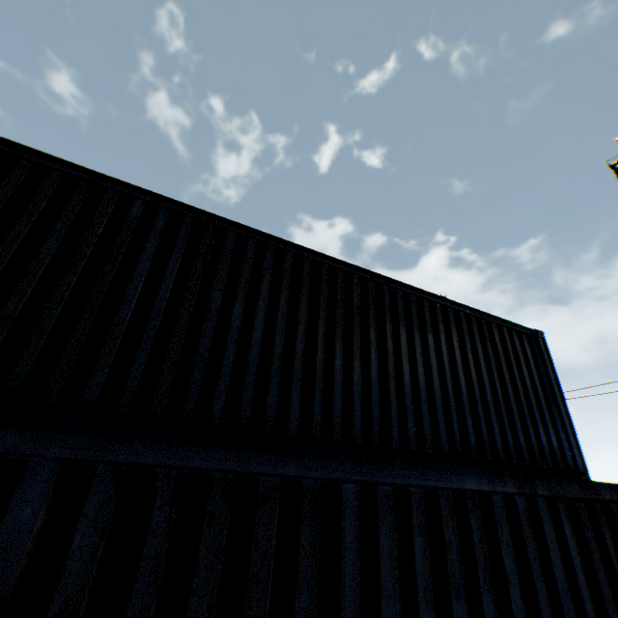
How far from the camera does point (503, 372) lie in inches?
227

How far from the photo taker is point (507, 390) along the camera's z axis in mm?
5586

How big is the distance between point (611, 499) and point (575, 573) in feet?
3.71

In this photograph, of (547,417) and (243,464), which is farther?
(547,417)

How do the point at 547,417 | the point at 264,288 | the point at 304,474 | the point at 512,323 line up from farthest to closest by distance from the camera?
the point at 512,323, the point at 547,417, the point at 264,288, the point at 304,474

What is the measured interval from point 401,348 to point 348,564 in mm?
3329

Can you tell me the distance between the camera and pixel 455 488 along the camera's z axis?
8.28ft

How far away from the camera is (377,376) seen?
4461 millimetres

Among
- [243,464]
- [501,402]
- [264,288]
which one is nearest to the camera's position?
[243,464]

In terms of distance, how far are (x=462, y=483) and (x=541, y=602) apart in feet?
3.43

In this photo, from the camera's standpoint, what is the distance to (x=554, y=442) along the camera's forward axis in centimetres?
555

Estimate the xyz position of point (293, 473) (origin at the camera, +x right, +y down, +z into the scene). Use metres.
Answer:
(-0.10, 1.08, 2.03)

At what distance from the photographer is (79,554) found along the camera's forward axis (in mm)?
1475

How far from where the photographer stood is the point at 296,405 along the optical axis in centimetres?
376

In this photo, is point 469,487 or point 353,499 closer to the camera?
point 353,499

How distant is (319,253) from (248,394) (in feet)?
8.15

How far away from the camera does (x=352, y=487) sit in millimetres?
2170

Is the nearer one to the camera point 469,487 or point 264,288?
point 469,487

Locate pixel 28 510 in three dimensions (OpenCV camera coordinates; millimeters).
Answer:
(-1327, 953, 1462)

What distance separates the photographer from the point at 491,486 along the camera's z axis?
8.82ft

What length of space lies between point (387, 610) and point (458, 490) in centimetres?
102

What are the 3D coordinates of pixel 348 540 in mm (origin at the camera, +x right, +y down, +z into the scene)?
(255, 1507, 2014)

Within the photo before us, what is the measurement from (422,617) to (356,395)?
2.33 m
